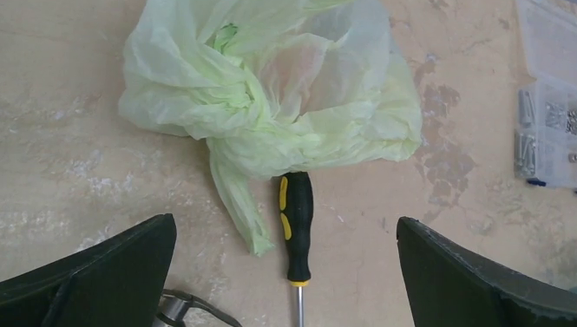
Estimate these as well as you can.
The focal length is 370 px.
I want to know how far the point at (336, 149) is from the camera.
Answer:
Roughly 28.2 centimeters.
camera to the point at (14, 153) distance pls
Answer:
Depth: 26.3 centimeters.
Could you check which is nearer to the camera, the point at (328, 284) or the point at (540, 16)?
Answer:
The point at (328, 284), it seems.
Which one is more distant from the lens: the point at (427, 303) or the point at (413, 42)?
Answer:
That would be the point at (413, 42).
The point at (427, 303) to the point at (14, 153), how far?
Answer:
Just about 28.1 centimeters.
I'd like the distance from the camera to the point at (335, 102).
Answer:
Roughly 27.3 centimeters from the viewpoint.
How distant is the point at (413, 42) from the point at (336, 149)?
Answer:
Straight line: 22.3 centimeters.
